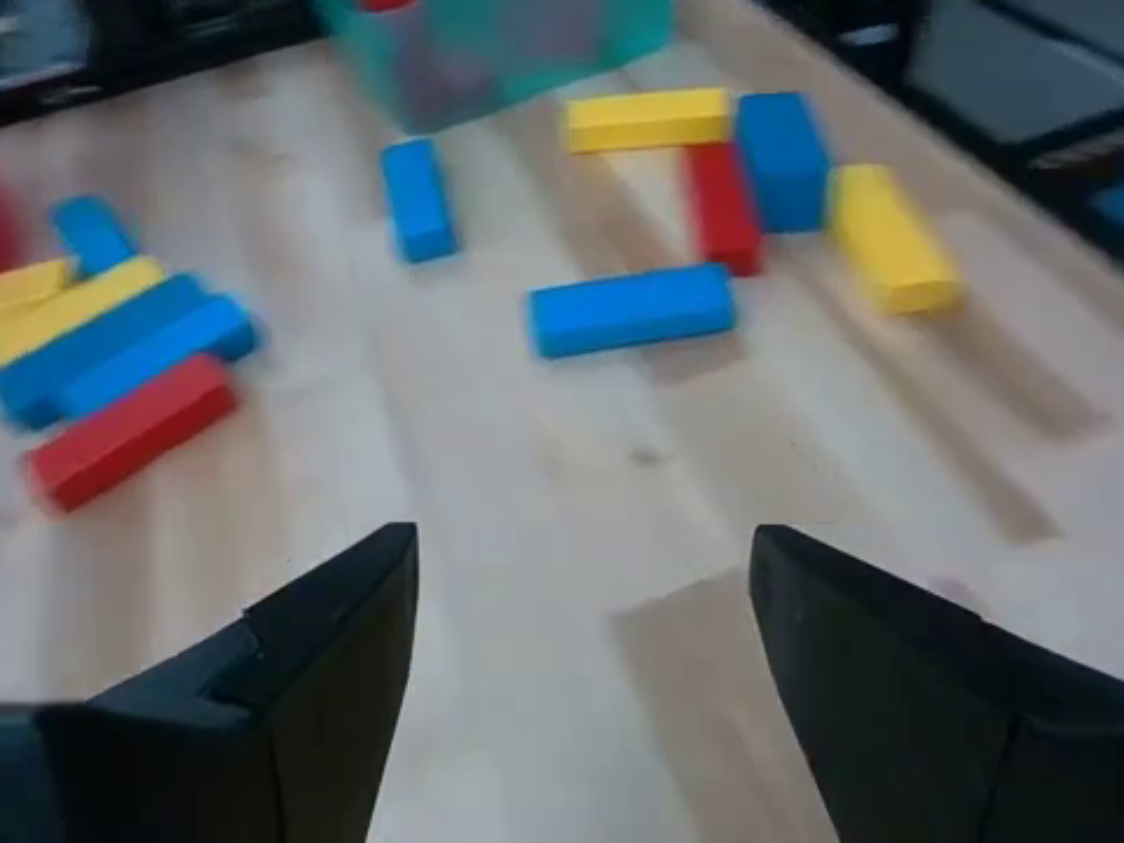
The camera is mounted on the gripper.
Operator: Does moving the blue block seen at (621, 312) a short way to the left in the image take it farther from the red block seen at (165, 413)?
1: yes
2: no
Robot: 2
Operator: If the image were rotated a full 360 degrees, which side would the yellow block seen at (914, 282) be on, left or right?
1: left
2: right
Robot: 2
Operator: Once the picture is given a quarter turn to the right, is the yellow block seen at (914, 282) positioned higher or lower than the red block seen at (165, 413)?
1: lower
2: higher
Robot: 1
